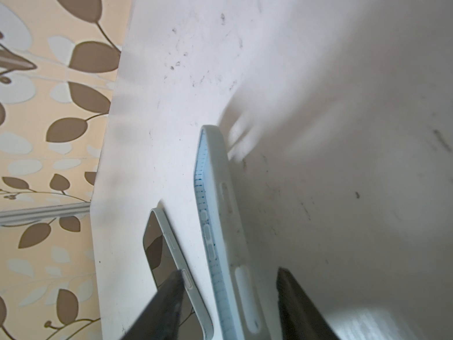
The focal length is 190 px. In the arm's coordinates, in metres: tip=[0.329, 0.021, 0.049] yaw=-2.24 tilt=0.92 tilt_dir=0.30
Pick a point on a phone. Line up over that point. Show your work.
Phone: pixel (165, 258)
Where the gripper would land: (277, 257)
Offset right in the picture ~ -0.148 m
Offset up in the picture ~ -0.045 m
Picture right, in the arm's axes = (cos(yaw), sin(yaw)) = (cos(-2.24), sin(-2.24)) = (-0.620, -0.784)
Picture up, in the arm's axes = (-sin(yaw), cos(yaw)) = (0.784, -0.620)
Move = offset right * picture right + offset up * picture up = -0.148 * (-0.620, -0.784) + (-0.045) * (0.784, -0.620) = (0.056, 0.144) m
New position = tip + move = (0.329, 0.021) + (0.056, 0.144) = (0.385, 0.165) m
Distance to move = sqrt(0.056**2 + 0.144**2) = 0.155 m
Lined up before moving (within 0.02 m)? 0.155 >= 0.02, so no
